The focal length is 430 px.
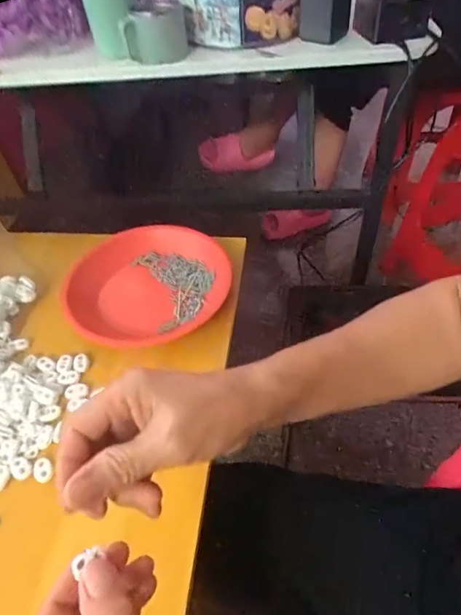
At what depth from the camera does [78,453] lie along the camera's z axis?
241 millimetres

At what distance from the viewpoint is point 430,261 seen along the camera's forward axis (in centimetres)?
120.0

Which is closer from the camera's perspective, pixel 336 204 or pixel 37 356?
pixel 37 356

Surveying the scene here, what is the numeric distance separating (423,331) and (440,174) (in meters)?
0.738

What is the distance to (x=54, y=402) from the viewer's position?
1.402 ft

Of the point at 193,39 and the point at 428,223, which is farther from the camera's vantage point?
the point at 428,223

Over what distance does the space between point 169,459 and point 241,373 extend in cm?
7.0

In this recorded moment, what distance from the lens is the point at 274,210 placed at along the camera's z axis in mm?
768

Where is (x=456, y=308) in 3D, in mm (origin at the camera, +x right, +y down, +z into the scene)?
(186, 1, 352)

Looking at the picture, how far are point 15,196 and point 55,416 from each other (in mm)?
549

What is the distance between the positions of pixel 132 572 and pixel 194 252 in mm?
384

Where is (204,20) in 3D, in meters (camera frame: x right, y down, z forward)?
(-0.034, -0.380, 0.581)

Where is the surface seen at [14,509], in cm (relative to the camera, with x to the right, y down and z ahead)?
(-18.4, 17.2, 36.5)

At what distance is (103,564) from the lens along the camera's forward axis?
0.222 metres

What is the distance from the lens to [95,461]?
0.770 ft

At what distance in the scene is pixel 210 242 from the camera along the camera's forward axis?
550mm

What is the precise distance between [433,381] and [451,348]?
0.030 metres

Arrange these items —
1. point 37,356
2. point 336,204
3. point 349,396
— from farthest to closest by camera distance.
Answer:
point 336,204
point 37,356
point 349,396

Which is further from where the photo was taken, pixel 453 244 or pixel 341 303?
pixel 453 244

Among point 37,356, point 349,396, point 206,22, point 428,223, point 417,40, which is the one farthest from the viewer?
point 428,223

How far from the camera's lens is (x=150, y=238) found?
579 mm

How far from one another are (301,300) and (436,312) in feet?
1.565

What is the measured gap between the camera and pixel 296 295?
2.693ft
